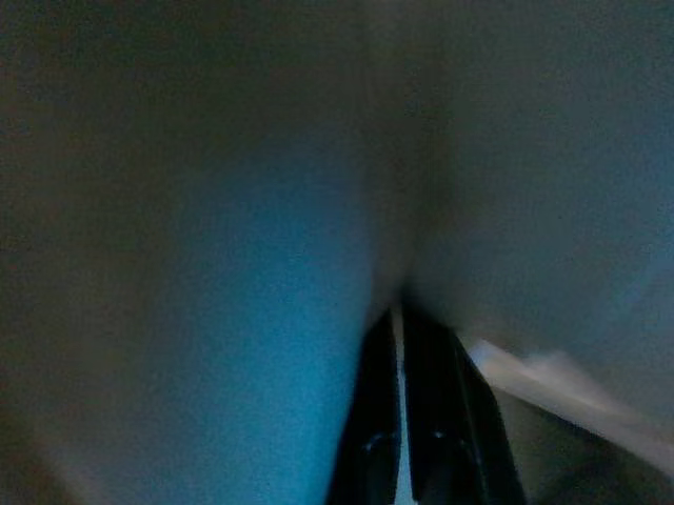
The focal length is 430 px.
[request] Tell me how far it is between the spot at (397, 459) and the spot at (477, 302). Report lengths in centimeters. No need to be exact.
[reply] Approx. 3 centimeters.
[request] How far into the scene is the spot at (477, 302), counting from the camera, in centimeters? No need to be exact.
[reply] Approx. 8 centimeters.
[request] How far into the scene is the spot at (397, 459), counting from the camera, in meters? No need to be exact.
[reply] Approx. 0.07 meters.
